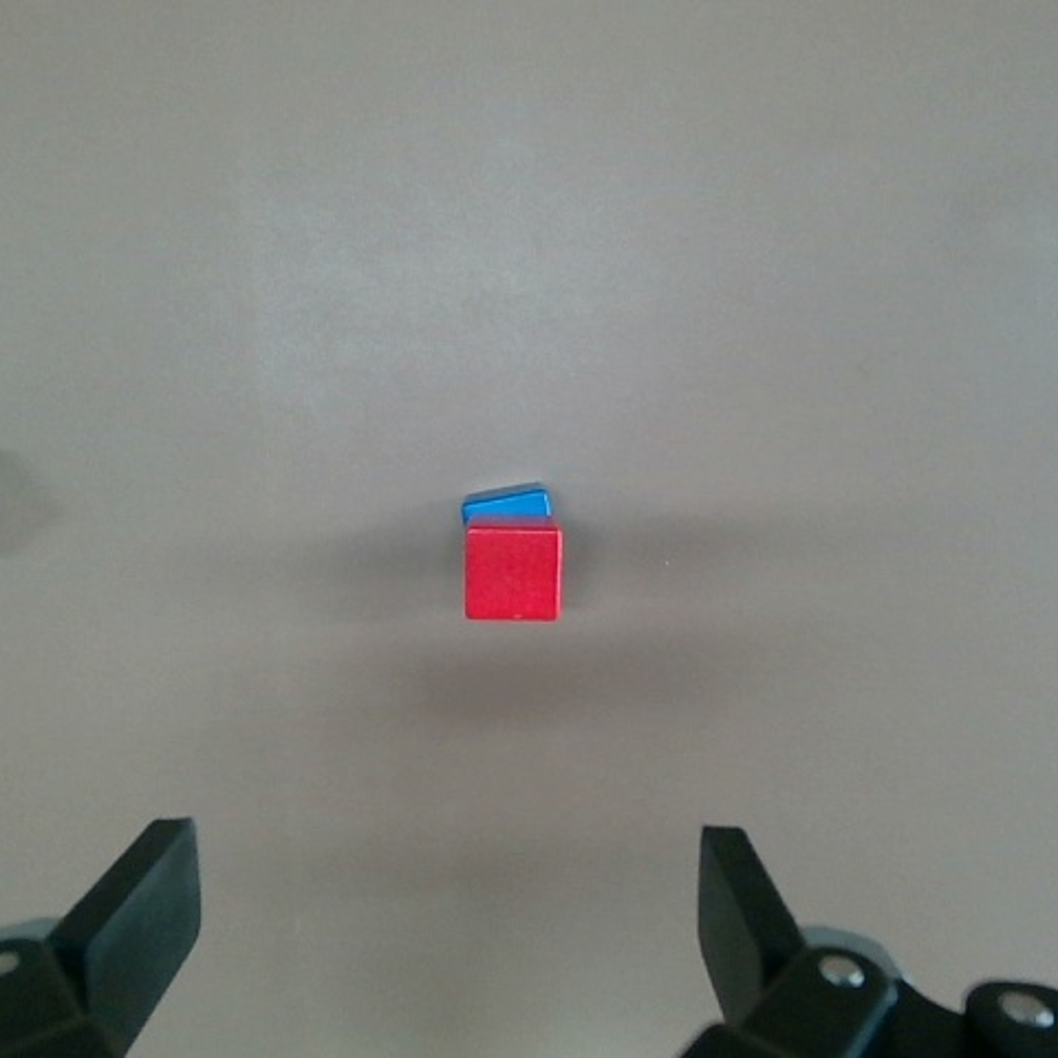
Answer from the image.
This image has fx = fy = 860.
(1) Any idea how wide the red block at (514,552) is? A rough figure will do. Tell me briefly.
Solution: Somewhere near 5cm.
